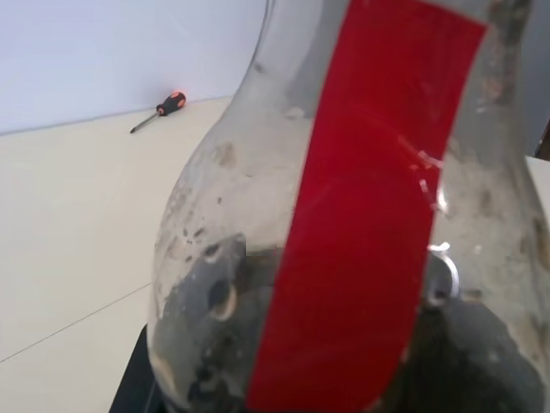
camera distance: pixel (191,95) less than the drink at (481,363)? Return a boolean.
False

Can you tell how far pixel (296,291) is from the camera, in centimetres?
9.9 centimetres.

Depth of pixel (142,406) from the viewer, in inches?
2.5 inches.

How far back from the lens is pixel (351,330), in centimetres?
7.5 centimetres.

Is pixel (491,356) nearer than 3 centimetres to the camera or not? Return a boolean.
False

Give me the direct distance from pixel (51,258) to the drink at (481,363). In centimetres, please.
31.6 centimetres.

